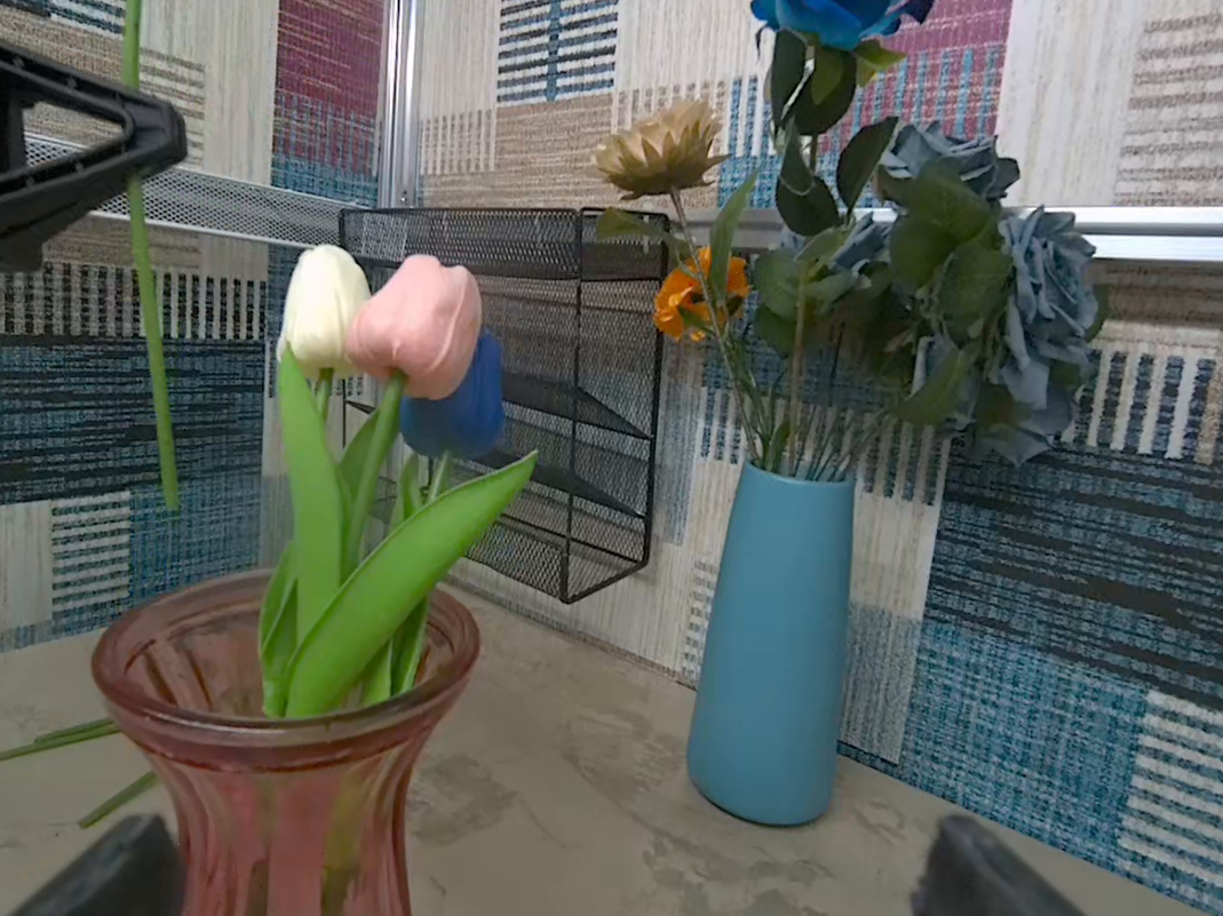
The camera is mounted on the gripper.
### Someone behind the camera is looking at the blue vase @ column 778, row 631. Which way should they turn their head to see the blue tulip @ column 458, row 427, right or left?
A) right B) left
B

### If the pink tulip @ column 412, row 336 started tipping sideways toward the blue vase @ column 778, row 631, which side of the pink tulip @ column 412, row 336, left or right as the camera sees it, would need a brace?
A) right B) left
A

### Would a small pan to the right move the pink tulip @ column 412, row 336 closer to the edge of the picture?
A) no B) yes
B

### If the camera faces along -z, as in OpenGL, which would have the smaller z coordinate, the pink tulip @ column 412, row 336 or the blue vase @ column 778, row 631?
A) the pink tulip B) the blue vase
B

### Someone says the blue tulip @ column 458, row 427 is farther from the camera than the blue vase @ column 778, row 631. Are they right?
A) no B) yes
A

